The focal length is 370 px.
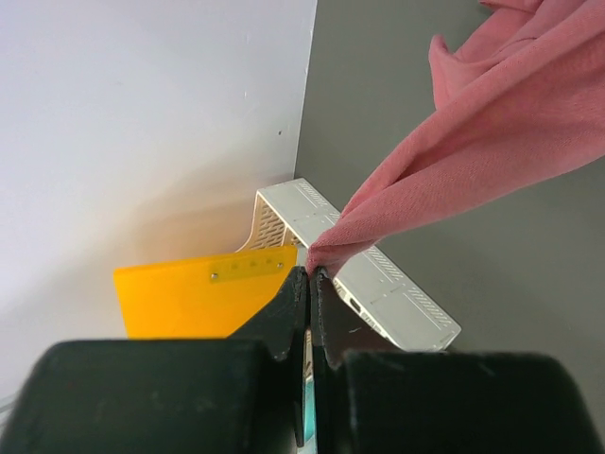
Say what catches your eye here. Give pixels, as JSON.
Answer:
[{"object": "cloth", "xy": [454, 161]}]

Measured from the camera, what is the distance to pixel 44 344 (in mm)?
505

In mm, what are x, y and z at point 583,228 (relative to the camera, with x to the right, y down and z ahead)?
(231, 1, 305)

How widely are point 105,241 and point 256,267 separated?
0.201 metres

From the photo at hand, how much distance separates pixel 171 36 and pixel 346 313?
1.346ft

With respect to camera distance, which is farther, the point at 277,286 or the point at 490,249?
the point at 277,286

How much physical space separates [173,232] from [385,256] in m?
0.304

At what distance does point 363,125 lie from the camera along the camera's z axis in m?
0.469

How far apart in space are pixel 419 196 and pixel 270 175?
47.9 cm

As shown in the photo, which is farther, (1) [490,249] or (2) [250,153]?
(2) [250,153]

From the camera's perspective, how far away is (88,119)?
1.284 feet

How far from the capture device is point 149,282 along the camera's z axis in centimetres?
43.4

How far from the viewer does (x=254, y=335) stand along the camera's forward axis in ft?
0.263

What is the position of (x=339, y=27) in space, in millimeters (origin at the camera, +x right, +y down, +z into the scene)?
(40, -247, 455)

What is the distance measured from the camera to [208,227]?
0.569 m

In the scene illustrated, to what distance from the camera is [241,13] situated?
42.8cm

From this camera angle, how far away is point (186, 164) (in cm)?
49.1

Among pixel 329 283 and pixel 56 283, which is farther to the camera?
pixel 56 283
